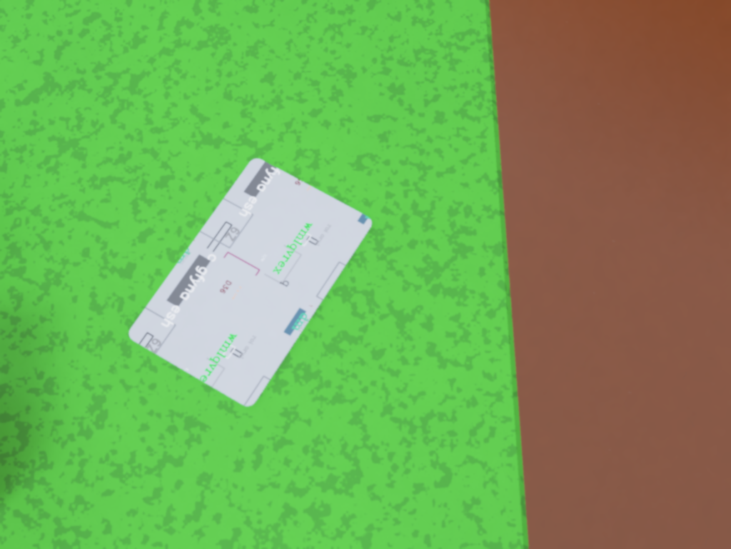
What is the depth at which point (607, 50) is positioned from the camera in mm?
1471

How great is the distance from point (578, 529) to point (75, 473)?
88.5 centimetres

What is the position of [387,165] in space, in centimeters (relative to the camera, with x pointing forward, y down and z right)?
(48.9, -4.2, 0.8)

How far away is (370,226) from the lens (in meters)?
0.478

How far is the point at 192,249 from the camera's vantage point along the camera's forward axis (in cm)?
47.5

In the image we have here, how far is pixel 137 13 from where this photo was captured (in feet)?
1.699

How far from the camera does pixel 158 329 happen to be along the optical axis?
0.462 metres

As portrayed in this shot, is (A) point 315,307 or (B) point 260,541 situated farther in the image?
(A) point 315,307

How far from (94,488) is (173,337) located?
60mm

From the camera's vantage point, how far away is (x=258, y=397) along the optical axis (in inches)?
17.79

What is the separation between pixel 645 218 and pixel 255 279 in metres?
0.980

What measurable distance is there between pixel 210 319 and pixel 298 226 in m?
0.049

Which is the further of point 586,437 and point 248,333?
point 586,437

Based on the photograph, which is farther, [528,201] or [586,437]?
[528,201]

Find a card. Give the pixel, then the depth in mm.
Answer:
(250,281), 470 mm

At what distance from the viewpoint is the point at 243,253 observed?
1.555ft

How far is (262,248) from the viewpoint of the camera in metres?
0.475

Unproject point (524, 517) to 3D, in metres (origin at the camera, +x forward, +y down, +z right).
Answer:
(0.436, 0.083, 0.054)
